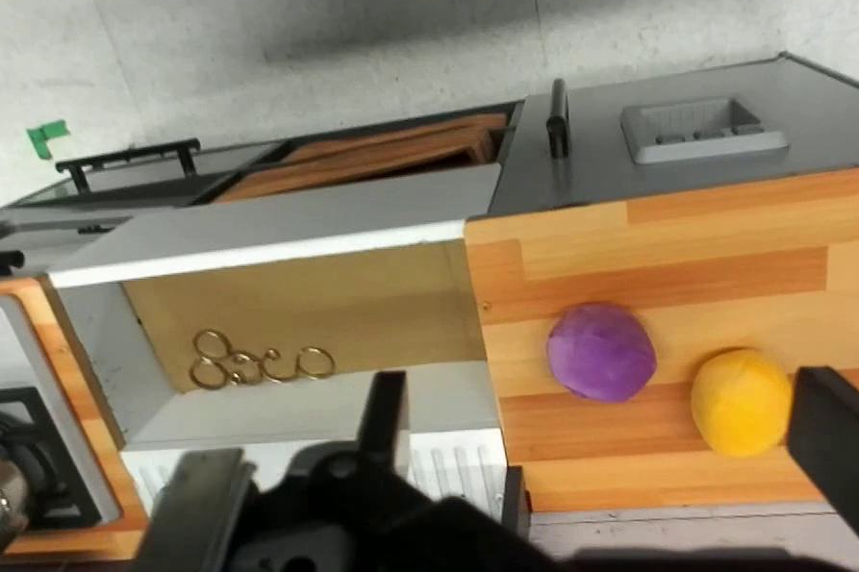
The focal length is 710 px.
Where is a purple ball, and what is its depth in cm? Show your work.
Pixel: (598, 346)
Opposite edges: (547, 353), (654, 353)
Size in the image = 654 - 547 = 107 px
Physical size ≈ 6.6 cm
Depth = focal length × physical size / size in the image = 710 × 6.6 / 107 = 43.8 cm
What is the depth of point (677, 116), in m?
0.644
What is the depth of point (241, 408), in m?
0.630
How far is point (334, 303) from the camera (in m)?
0.607
